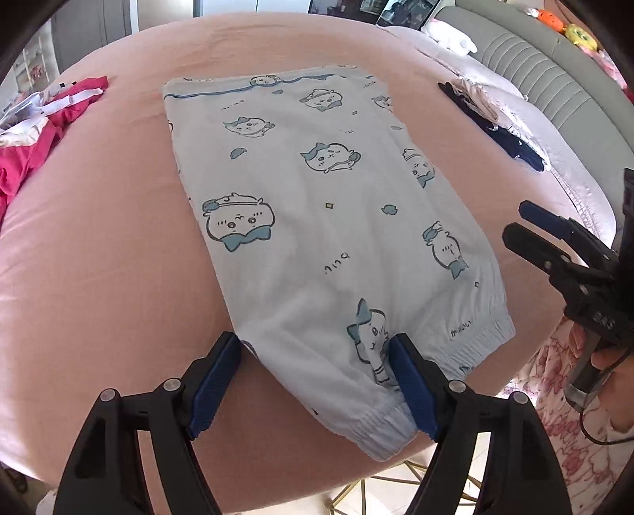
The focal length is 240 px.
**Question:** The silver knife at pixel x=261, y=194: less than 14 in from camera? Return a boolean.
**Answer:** I can't answer that: there isn't a silver knife in the photo.

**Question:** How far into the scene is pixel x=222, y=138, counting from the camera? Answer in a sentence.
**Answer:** In this image, the depth of pixel x=222, y=138 is roughly 6.1 in.

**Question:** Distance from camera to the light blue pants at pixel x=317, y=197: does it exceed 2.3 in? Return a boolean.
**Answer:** True

